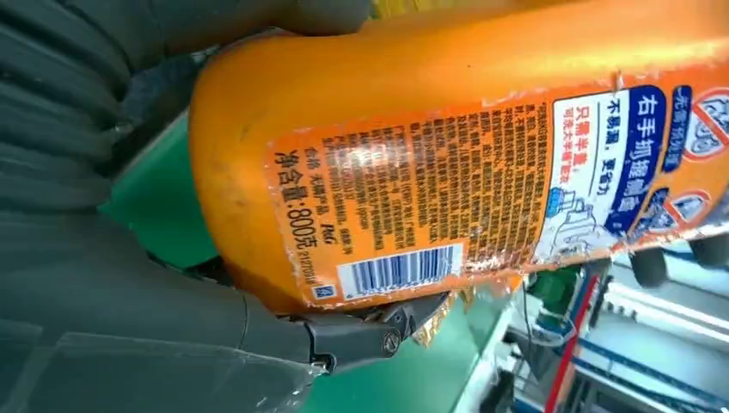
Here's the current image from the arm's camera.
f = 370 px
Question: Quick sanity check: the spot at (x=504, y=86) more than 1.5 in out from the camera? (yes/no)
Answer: yes

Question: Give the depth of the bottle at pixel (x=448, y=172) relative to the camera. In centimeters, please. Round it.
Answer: 9 cm

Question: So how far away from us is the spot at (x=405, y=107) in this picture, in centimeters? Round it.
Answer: 8 cm

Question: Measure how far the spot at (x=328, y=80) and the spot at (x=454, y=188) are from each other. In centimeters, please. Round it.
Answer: 4 cm

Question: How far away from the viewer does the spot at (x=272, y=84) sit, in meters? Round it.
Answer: 0.08 m

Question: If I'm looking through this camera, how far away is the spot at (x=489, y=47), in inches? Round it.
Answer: 3 in

